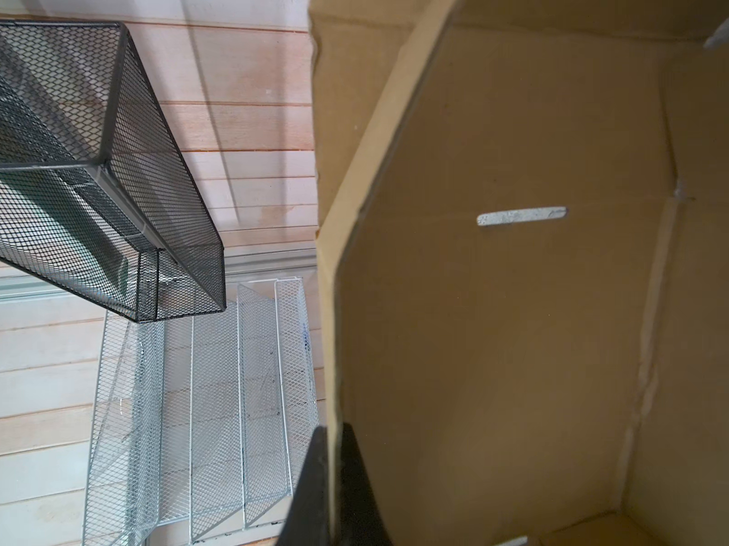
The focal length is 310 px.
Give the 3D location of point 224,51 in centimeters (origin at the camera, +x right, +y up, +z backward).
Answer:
(-12.8, 19.0, -26.3)

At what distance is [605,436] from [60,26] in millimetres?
413

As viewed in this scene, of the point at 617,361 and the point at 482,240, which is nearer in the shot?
the point at 482,240

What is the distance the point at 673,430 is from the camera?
0.628 feet

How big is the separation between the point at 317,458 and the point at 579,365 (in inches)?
6.60

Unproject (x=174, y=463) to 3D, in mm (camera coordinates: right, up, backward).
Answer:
(-319, -300, -484)

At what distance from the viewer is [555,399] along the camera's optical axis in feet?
0.596

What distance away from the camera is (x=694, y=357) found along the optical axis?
0.182 m

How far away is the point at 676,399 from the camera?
7.47 inches

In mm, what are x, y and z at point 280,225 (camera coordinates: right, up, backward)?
(-155, 81, -540)

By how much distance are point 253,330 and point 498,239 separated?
51.7 centimetres

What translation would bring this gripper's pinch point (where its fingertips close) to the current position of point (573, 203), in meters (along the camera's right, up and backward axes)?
(0.114, 0.081, -0.069)

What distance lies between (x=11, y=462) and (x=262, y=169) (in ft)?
1.999

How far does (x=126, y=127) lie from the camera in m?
0.183

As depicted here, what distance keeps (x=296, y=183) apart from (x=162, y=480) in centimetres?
49.7

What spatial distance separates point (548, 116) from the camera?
14.6 cm

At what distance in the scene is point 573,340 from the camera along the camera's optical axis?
0.181 meters

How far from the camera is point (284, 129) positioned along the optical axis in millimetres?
354

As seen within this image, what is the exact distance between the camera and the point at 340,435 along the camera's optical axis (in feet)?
0.276

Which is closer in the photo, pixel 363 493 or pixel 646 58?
pixel 363 493

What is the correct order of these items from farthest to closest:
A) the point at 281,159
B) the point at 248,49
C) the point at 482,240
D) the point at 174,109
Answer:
the point at 281,159, the point at 174,109, the point at 248,49, the point at 482,240

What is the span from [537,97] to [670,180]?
3.68 inches

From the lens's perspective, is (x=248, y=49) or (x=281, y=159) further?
(x=281, y=159)

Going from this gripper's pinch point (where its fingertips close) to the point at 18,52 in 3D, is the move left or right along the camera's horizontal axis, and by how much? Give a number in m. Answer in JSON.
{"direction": "left", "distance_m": 0.217}

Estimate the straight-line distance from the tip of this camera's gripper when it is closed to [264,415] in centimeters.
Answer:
51.0

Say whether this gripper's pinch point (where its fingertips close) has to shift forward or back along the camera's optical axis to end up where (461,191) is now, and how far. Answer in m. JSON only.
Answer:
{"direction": "forward", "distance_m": 0.050}

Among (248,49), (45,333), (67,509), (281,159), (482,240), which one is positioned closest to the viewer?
(482,240)
